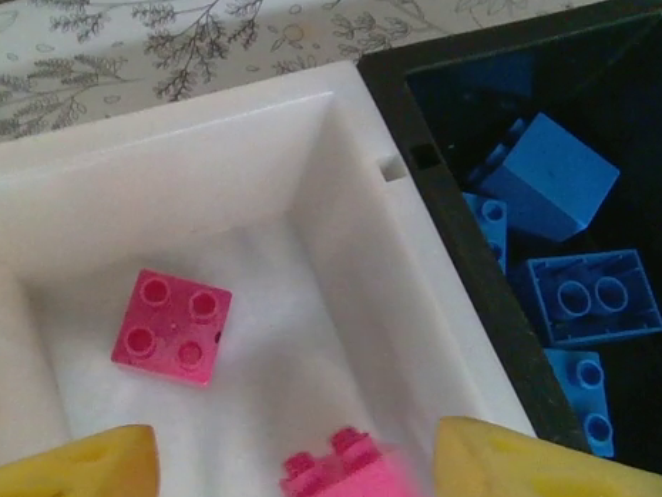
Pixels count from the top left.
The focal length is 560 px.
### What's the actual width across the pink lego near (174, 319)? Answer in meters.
roughly 0.031 m

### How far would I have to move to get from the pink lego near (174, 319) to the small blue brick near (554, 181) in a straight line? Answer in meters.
roughly 0.146 m

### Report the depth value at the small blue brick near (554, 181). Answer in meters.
roughly 0.205 m

